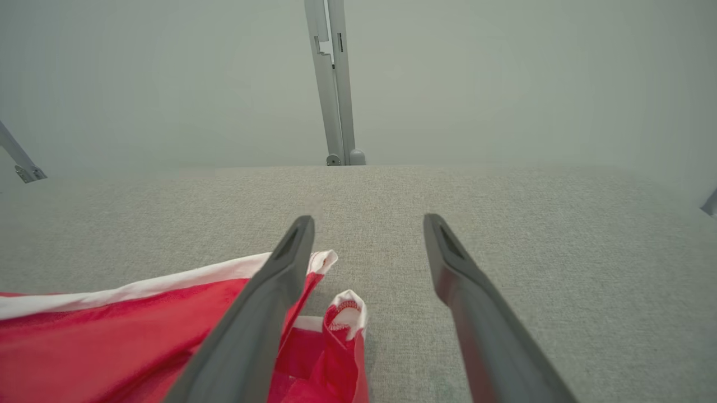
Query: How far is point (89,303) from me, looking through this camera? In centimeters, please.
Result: 18.5 centimeters
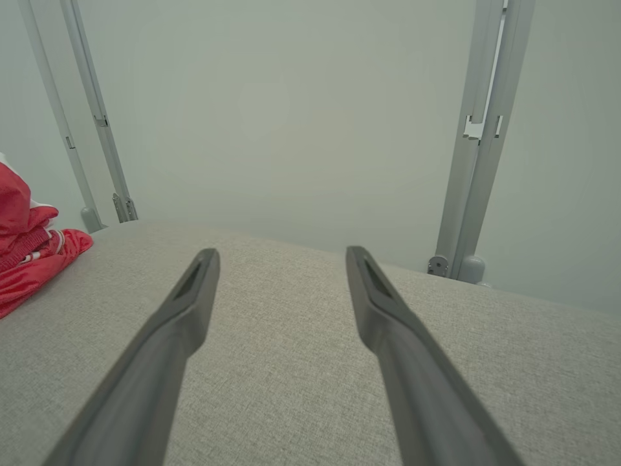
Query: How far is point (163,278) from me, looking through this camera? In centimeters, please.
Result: 36.2 centimeters
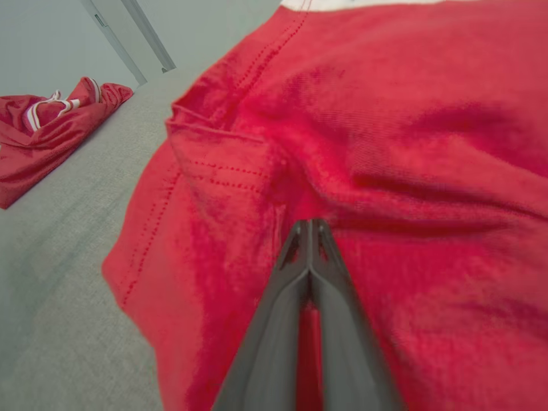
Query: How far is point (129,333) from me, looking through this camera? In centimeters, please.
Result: 14.4 centimeters
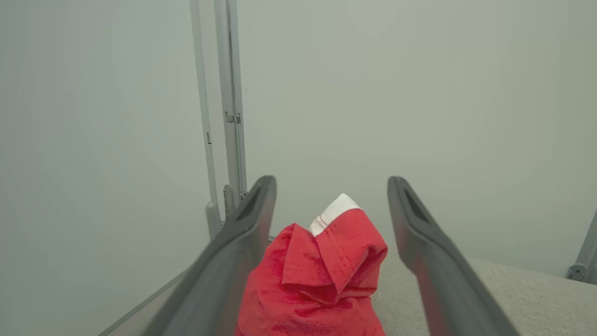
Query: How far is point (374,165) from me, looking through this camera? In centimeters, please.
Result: 75.6 centimeters
